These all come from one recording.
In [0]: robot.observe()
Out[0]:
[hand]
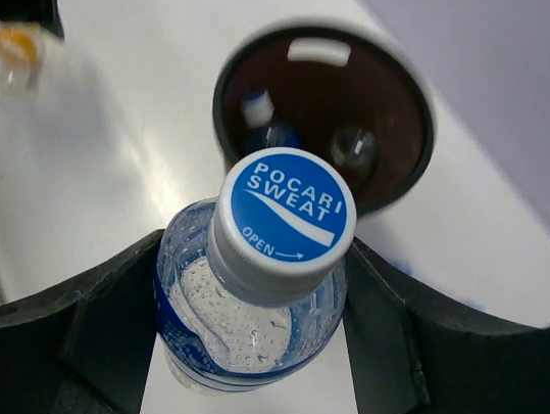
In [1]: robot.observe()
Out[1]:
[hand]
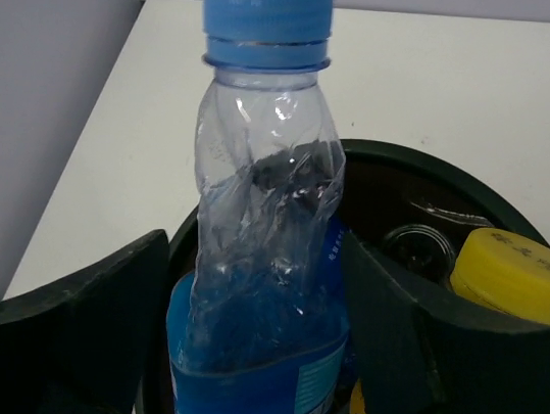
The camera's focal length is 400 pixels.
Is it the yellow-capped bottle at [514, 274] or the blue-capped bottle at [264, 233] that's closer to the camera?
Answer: the yellow-capped bottle
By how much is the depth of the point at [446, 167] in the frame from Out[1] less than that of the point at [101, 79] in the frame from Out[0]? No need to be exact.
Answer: 17in
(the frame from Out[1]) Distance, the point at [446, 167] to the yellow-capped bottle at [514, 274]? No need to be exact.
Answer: 2in
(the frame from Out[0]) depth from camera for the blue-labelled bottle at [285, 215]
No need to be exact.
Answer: 3in
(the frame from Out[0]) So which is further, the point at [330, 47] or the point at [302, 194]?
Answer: the point at [330, 47]
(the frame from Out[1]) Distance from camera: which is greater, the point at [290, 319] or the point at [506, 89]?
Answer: the point at [506, 89]
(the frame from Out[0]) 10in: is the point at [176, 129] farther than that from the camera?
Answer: yes
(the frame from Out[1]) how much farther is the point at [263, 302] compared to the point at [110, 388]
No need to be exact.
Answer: 2in
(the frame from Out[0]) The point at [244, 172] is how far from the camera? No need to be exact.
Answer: 4in
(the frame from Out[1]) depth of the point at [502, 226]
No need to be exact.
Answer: 6in
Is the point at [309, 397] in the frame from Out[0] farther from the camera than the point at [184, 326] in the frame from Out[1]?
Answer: yes
